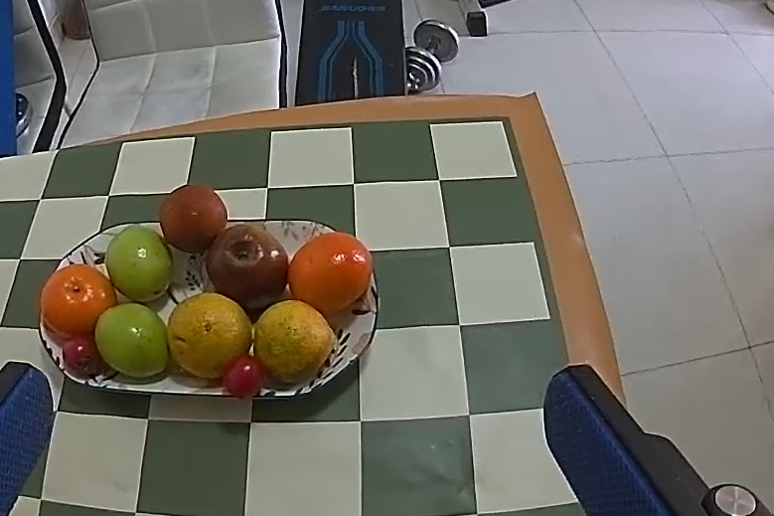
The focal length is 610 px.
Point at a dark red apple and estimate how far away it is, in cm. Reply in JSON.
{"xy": [192, 217], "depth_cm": 45.5}
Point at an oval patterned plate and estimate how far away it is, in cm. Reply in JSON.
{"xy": [352, 329], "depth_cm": 44.0}
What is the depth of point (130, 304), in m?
0.436
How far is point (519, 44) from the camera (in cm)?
176.9
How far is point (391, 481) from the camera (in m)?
0.378
